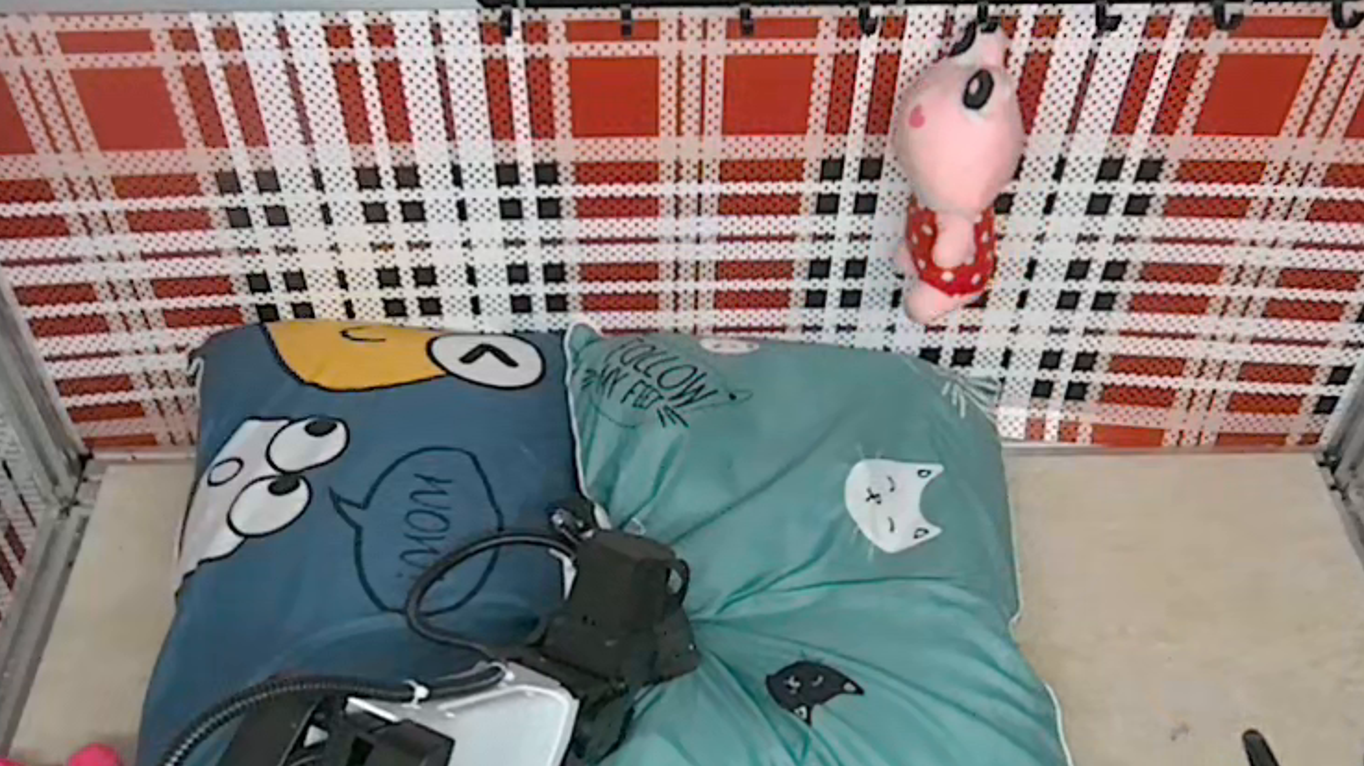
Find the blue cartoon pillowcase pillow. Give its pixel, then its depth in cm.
(361, 500), 99.7 cm
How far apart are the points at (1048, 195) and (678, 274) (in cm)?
30.7
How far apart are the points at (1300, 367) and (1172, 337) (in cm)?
12.3
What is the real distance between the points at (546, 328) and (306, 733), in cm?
63.4
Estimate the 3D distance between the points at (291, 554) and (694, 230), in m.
0.425
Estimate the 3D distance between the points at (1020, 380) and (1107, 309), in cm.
10.3
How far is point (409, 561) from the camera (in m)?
0.967
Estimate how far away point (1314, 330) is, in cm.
118.6
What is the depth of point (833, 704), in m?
0.953
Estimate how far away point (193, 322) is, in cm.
117.7
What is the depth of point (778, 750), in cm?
92.3
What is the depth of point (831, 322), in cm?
120.5
